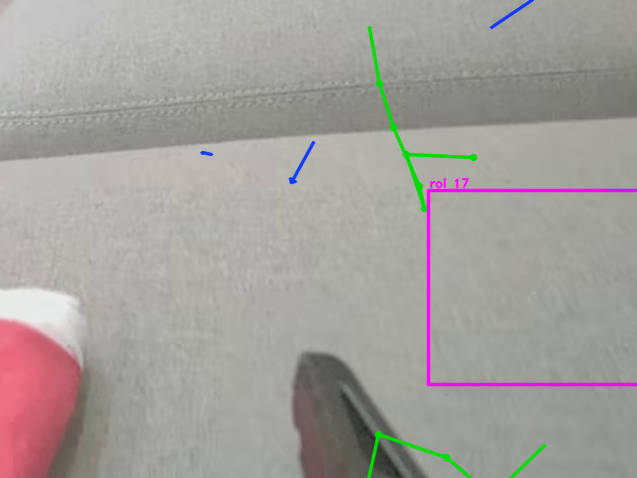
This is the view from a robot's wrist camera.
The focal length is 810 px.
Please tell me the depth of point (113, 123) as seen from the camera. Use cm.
55.1 cm, roughly.
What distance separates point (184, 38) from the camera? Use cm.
About 58.8 cm from the camera.
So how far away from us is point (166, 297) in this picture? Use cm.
Around 28.9 cm.
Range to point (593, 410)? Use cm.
25.1 cm.
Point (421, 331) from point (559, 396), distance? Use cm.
approx 4.5 cm
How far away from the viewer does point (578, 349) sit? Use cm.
I'd say 27.3 cm.
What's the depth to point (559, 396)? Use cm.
About 25.5 cm.
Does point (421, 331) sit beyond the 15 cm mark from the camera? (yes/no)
Yes
